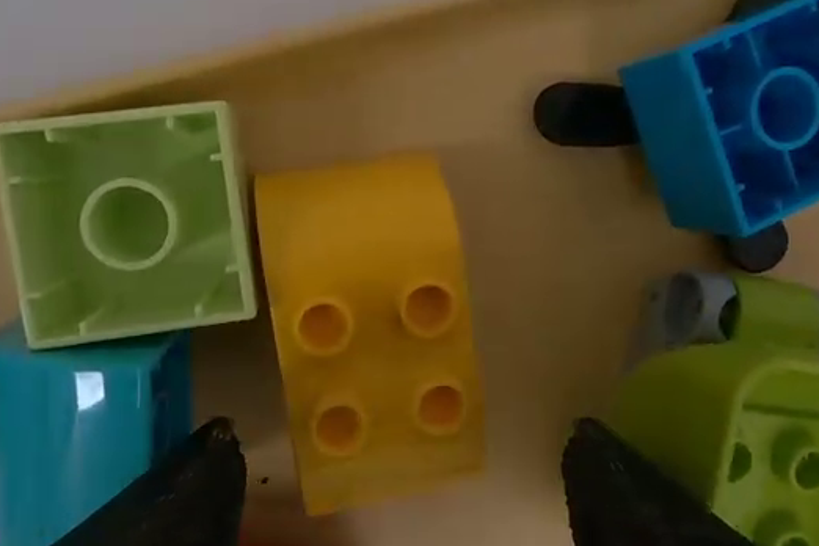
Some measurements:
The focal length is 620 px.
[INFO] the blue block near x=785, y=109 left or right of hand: right
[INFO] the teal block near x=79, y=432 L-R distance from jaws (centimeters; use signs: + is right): -5
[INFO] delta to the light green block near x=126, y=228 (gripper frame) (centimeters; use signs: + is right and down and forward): (-4, -3, 1)
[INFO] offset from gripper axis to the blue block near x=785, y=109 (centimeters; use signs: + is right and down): (7, -5)
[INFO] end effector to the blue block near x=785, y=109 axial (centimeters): 3
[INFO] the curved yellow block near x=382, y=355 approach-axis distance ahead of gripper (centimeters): 1
